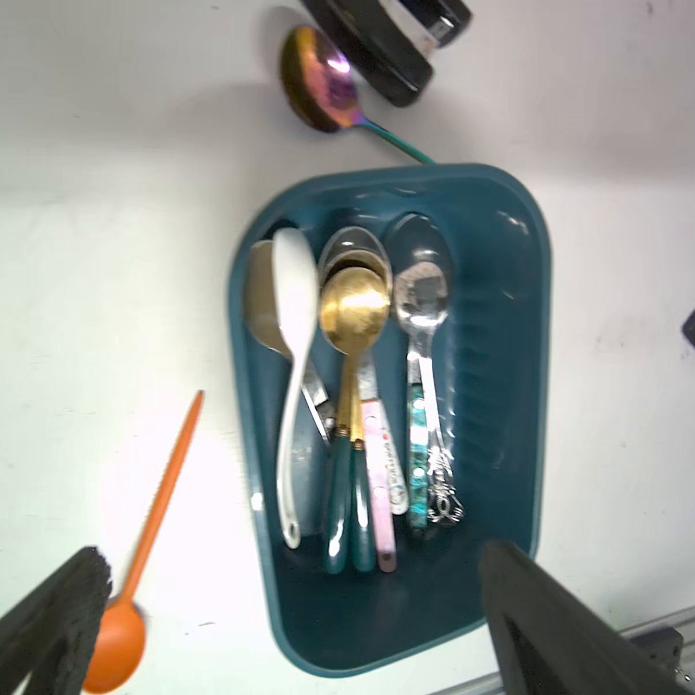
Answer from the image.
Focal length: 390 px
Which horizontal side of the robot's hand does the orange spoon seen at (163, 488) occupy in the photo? left
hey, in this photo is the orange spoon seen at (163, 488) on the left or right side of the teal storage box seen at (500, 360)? left
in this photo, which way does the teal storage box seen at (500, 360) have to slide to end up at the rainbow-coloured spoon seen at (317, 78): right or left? left
